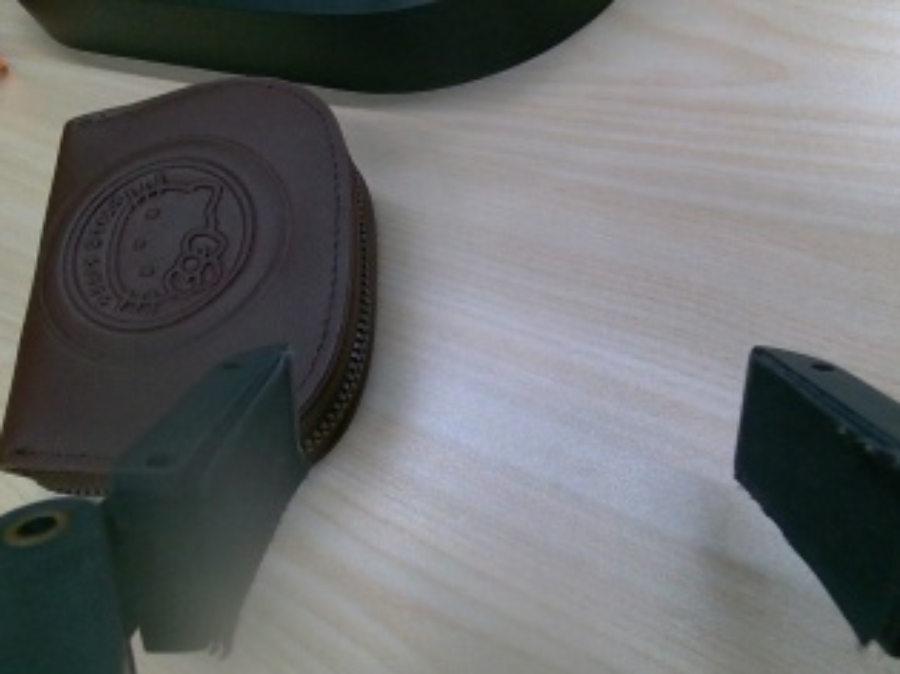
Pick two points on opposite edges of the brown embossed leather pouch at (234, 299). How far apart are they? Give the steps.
Actual size ≈ 8.6 cm
Edge pixels: (37, 259), (370, 327)
Apparent size = √((370 - 37)² + (327 - 259)²) = 340 px
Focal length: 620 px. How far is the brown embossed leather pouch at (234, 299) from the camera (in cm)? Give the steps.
Distance from the camera = focal length × actual size / apparent size = 620 × 8.6 / 340 = 15.7 cm
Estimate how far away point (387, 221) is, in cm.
18.0
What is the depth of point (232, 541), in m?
0.07
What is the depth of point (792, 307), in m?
0.14
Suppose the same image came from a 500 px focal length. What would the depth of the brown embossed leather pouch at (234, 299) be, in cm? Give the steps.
Distance from the camera = focal length × actual size / apparent size = 500 × 8.6 / 340 = 12.6 cm
